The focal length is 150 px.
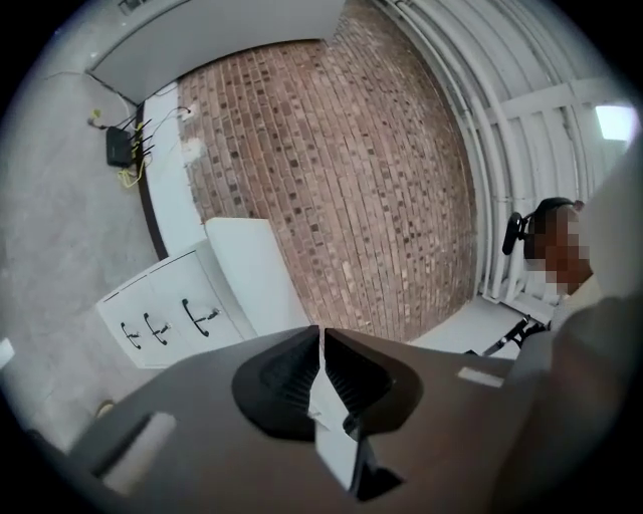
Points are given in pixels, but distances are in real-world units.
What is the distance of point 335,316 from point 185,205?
1148mm

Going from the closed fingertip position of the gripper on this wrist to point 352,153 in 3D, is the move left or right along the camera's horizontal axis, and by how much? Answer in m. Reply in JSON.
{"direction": "right", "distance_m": 0.169}

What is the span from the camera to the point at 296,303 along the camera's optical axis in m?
0.816

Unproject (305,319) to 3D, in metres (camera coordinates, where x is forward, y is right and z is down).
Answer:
(0.890, -0.094, 0.399)

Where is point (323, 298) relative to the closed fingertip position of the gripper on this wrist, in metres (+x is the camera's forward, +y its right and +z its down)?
(0.822, 0.004, 0.221)

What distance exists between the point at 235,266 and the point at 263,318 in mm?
156

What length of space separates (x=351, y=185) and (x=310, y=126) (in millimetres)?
402

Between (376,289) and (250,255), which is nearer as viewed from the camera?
(250,255)

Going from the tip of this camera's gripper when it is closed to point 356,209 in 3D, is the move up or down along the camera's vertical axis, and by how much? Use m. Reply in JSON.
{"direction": "up", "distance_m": 0.319}

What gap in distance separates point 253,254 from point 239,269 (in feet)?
0.395

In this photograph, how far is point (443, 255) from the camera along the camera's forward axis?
1.040 metres

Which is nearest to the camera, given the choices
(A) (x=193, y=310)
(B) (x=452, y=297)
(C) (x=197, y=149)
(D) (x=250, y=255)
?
(A) (x=193, y=310)

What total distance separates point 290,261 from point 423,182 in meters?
1.031

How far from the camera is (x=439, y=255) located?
1.031 metres

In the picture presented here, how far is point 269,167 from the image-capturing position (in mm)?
709

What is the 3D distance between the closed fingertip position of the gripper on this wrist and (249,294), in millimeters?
284

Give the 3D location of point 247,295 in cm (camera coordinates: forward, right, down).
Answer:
(31.8, -16.7, 9.2)

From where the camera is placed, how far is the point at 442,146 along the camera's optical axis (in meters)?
0.831

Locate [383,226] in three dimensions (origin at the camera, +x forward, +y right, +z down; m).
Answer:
(0.890, 0.385, -0.180)

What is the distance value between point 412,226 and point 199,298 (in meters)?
1.141

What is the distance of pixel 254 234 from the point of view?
1.641 feet

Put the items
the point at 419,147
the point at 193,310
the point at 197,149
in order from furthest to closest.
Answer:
the point at 419,147 > the point at 197,149 > the point at 193,310

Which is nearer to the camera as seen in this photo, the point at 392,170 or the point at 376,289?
the point at 392,170

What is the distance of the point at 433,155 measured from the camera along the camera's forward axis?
32.92 inches

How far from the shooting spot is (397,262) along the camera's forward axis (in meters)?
0.967

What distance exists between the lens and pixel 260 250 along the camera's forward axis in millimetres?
510

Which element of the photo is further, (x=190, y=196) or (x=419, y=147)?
(x=419, y=147)
